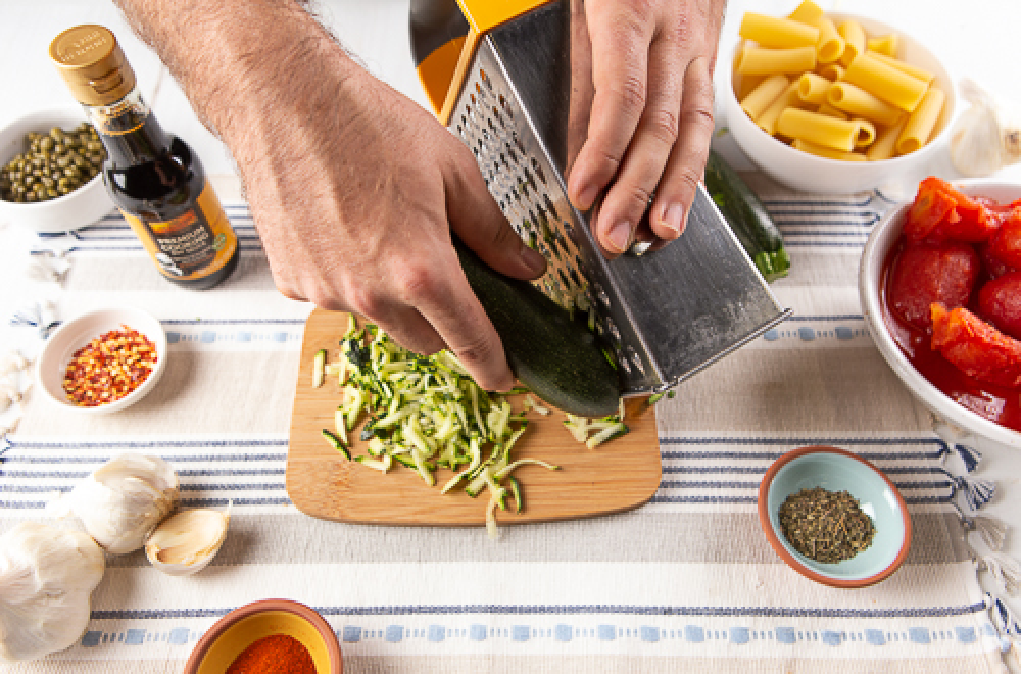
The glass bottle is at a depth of 0.427 m.
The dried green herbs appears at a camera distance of 0.404 m.
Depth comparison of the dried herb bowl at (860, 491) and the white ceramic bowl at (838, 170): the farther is the white ceramic bowl.
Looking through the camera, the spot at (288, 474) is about 0.437 m away.
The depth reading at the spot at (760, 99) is 0.505 m.
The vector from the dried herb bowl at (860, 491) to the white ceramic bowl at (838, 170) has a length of 0.195 m.
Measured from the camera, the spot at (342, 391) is 0.464 m away.
